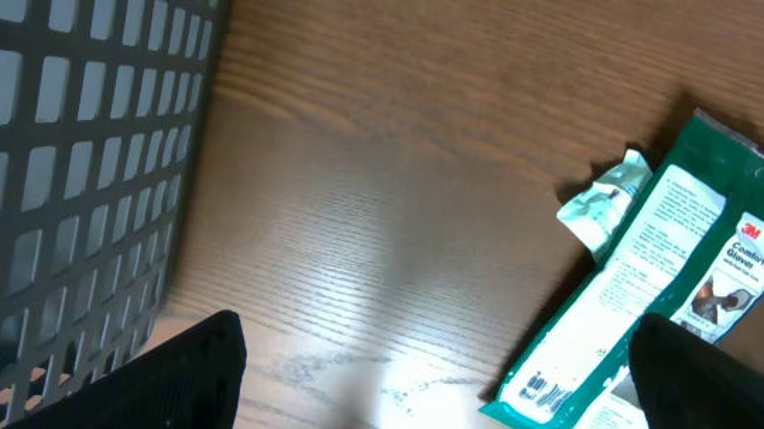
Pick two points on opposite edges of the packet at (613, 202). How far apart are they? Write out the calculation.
Physical size ≈ 7.6 cm
Opposite edges: (577, 236), (649, 169)
Size in pixels = √((649 − 577)² + (236 − 169)²) = 98 px
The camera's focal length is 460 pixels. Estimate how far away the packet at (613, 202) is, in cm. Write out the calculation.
Depth = focal length × physical size ÷ size in pixels = 460 × 7.6 ÷ 98 = 35.7 cm
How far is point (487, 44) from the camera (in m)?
0.361
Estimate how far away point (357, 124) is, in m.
0.369
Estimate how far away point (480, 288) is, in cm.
39.2
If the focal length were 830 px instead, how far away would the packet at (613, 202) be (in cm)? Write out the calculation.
Depth = focal length × physical size ÷ size in pixels = 830 × 7.6 ÷ 98 = 64.4 cm
